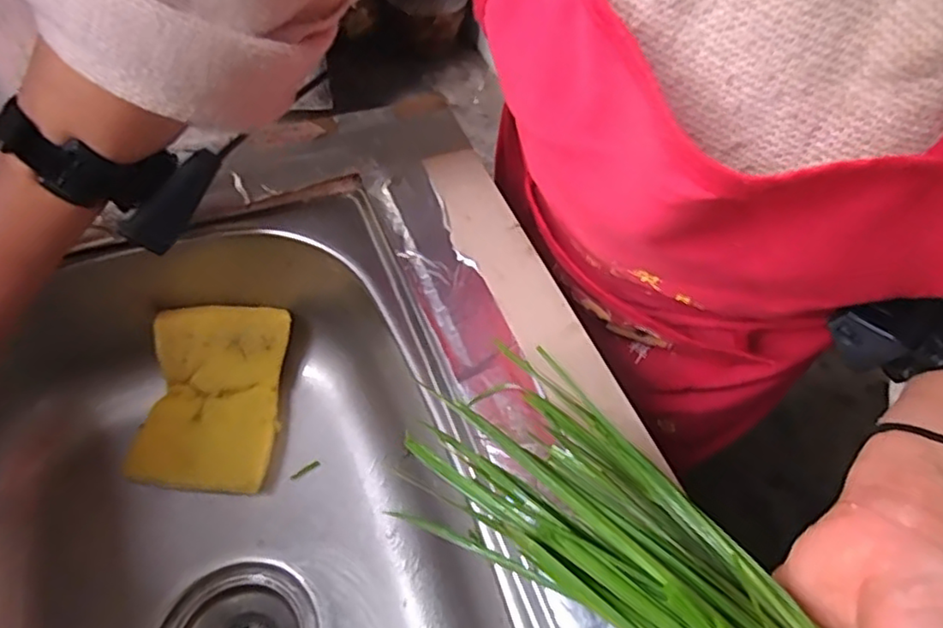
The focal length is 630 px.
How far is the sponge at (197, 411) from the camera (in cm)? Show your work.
Edges: (228, 305), (195, 492)
Physical size ≈ 14.8 cm
Apparent size = sqrt((228 - 195)^2 + (492 - 305)^2) = 190 px
Depth = focal length * physical size / apparent size = 630 * 14.8 / 190 = 49.1 cm
